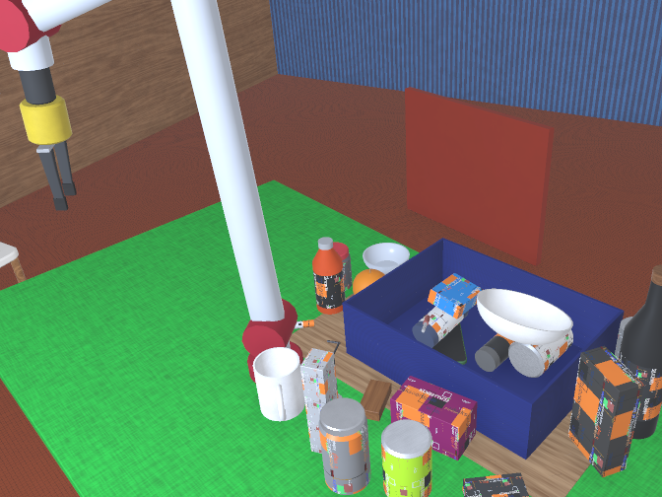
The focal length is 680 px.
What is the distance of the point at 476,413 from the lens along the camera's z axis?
1081 mm

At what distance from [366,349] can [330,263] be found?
0.20 meters

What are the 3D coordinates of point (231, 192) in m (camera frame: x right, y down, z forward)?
(-0.156, -0.087, 1.065)

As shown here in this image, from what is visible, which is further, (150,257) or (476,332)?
(150,257)

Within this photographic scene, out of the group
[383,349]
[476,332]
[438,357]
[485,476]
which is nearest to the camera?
[485,476]

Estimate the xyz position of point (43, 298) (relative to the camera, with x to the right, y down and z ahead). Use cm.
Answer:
(-64.7, 11.2, 156.0)

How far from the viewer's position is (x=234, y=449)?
1129mm

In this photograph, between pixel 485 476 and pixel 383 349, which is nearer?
pixel 485 476

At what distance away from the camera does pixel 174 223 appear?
1819 mm

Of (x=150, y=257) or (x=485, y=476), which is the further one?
(x=150, y=257)

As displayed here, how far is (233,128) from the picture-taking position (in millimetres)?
1018

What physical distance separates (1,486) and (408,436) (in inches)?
66.61

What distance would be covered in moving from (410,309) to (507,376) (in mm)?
270

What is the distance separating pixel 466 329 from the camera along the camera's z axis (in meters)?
1.34

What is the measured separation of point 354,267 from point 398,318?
0.22 metres

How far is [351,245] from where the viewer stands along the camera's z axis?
1656 mm

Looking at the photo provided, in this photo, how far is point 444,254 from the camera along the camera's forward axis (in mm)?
1428

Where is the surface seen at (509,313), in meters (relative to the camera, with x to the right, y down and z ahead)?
(0.330, 0.119, 1.233)

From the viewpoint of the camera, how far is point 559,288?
4.072 feet

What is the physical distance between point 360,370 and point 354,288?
0.21 m

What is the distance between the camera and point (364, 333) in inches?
48.79

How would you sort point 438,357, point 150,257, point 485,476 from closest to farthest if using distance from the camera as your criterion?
1. point 485,476
2. point 438,357
3. point 150,257

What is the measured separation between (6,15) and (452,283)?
0.85m
